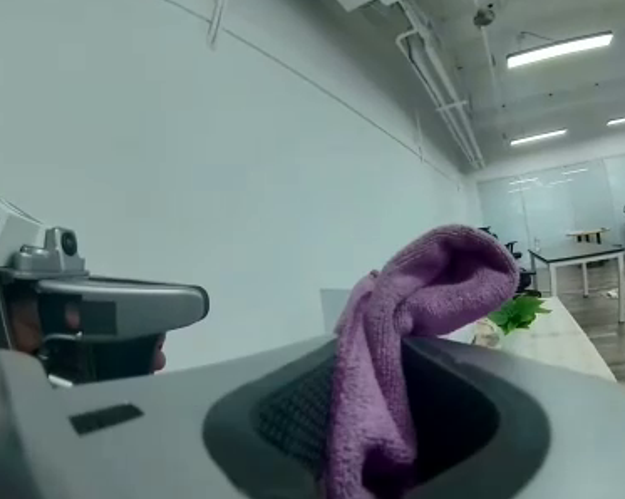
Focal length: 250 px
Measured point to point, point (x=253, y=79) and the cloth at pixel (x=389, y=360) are 4.3 feet apart.
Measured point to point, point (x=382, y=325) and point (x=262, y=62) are 4.6 feet apart.
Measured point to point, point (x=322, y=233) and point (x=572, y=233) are 17.3 feet apart.
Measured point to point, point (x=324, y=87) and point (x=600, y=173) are 18.4 feet apart.
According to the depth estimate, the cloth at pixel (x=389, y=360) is 0.3 feet from the camera.
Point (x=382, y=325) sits 0.3 feet from the camera.
